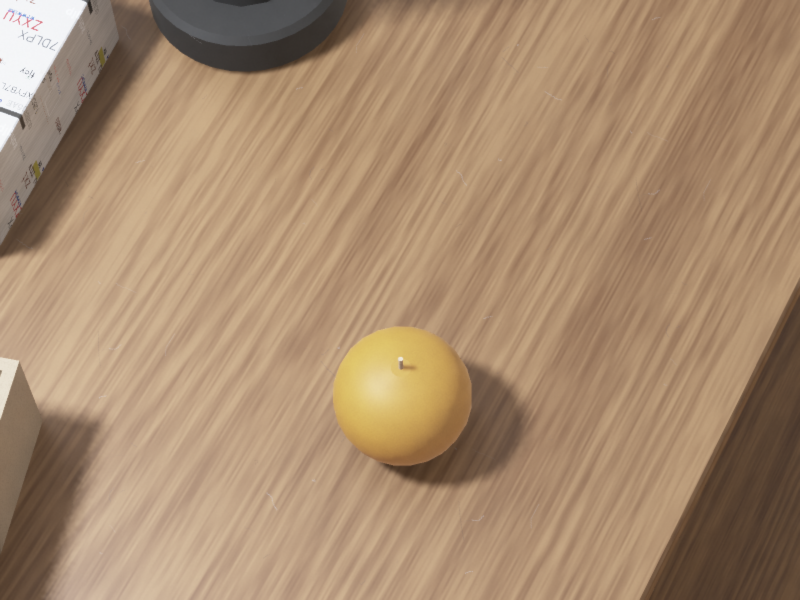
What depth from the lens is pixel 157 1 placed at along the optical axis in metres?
1.333

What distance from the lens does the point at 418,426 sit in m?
1.175

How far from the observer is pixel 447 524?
1.210 metres

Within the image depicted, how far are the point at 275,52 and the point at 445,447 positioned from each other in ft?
0.918

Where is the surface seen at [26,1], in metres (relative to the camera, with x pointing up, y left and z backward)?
(0.172, 0.215, -1.294)

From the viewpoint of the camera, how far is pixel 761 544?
82.38 inches

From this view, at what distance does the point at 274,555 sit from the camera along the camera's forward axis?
3.950 feet

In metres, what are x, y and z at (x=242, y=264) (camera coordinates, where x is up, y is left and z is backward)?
(0.020, 0.090, -1.287)

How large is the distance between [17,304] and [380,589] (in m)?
0.270

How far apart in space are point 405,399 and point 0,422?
0.689 feet

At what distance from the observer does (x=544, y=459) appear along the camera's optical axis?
1226 millimetres

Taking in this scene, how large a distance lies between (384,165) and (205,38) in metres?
0.129

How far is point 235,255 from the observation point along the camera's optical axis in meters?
1.290

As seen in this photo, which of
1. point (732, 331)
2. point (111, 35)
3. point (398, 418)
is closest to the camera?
point (398, 418)

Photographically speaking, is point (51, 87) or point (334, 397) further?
point (51, 87)

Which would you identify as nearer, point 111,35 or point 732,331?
point 732,331

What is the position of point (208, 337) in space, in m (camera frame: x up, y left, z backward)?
(-0.021, 0.108, -1.266)

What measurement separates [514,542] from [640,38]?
0.334 metres

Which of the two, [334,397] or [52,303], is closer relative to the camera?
[334,397]

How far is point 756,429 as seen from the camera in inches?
84.52

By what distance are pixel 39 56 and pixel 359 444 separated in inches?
11.59

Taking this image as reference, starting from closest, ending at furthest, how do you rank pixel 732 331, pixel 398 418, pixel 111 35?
pixel 398 418
pixel 732 331
pixel 111 35

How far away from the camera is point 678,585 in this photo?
207.6cm
